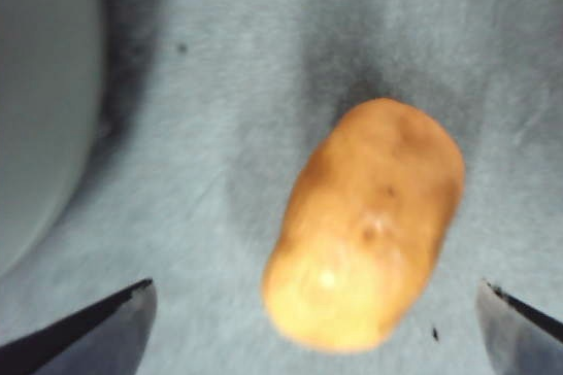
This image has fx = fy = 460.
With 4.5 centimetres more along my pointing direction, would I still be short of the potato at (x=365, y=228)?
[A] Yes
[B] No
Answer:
B
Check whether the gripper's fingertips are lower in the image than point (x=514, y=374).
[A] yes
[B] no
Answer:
B
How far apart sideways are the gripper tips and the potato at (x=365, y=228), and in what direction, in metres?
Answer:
0.013 metres right.
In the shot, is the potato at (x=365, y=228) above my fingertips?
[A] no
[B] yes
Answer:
B
